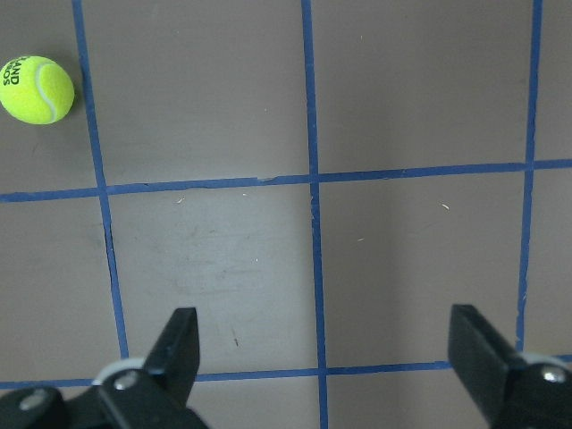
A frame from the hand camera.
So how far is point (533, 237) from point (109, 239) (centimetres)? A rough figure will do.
About 48 cm apart.
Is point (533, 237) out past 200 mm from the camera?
Yes.
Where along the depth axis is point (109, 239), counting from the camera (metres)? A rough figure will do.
Roughly 0.48 m.
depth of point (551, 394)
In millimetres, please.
Point (551, 394) sits about 91 mm away.
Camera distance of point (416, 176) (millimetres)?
Roughly 462 mm from the viewpoint.
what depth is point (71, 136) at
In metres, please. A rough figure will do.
0.45 m.
